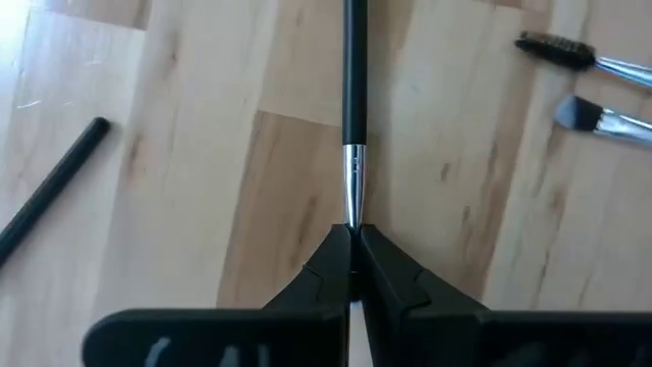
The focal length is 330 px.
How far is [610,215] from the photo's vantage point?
0.308 feet

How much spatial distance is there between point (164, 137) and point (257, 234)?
0.04 m

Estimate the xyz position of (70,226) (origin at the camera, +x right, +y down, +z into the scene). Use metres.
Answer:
(-0.083, 0.013, 0.105)

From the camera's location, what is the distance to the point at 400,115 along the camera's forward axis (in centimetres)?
9.6

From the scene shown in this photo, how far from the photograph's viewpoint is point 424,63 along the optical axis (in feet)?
0.31

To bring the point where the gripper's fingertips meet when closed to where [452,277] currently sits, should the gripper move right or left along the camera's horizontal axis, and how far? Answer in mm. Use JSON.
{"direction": "right", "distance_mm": 27}

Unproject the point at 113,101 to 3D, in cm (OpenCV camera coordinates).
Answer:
(-6.6, -2.6, 10.1)

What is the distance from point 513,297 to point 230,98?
10.3 centimetres

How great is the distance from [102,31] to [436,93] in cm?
10.2

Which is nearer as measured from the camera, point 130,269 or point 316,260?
point 316,260

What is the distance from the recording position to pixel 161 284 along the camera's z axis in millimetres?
104

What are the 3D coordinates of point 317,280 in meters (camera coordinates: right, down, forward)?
(-0.002, 0.019, 0.068)

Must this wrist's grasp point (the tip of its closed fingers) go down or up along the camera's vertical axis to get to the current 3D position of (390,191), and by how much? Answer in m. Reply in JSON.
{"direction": "up", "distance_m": 0.018}

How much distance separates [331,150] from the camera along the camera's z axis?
0.10 metres

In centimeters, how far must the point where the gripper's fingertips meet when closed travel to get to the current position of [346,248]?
2.5

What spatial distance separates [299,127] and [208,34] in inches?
1.53

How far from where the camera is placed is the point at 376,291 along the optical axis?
0.08 metres

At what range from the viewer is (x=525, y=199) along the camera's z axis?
95 millimetres

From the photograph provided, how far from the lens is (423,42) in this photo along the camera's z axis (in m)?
0.09

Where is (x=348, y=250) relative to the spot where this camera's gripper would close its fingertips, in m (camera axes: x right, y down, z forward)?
(-0.005, -0.003, -0.025)

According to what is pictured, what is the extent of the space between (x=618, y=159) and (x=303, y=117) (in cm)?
9.1

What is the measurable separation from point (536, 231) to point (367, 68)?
0.07m

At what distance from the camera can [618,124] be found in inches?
3.62

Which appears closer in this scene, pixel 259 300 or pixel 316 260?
pixel 316 260
